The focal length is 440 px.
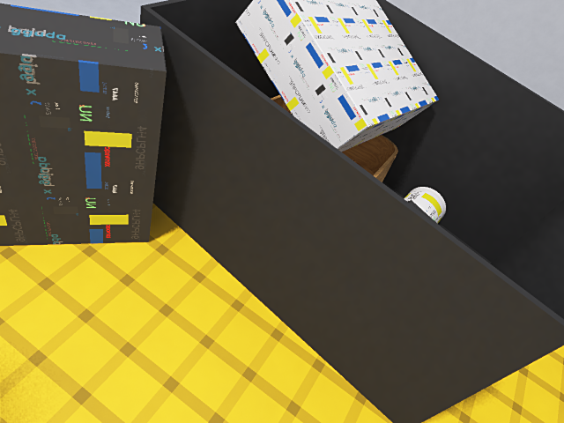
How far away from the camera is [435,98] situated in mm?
525

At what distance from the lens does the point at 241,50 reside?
1.679 feet

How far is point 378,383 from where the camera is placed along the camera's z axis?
16.16 inches

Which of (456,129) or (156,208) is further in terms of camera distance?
(456,129)

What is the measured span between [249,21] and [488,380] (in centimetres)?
37.1

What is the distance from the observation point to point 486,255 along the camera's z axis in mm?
611

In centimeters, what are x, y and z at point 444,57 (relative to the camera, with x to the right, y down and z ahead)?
(19.4, -18.3, 52.0)

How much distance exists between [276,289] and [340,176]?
0.17m

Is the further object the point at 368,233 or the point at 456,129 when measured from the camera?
the point at 456,129

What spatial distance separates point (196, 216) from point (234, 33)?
205mm

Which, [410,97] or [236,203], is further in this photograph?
[410,97]

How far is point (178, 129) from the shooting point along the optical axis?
41.4cm

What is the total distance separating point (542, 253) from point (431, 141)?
209 millimetres

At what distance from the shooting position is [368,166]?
624 mm

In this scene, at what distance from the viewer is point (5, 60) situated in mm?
287

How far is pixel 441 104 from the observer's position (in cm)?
54.9

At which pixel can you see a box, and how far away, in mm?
[337, 66], 390 mm

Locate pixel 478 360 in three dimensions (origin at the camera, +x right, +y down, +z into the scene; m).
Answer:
(0.145, 0.110, 0.321)
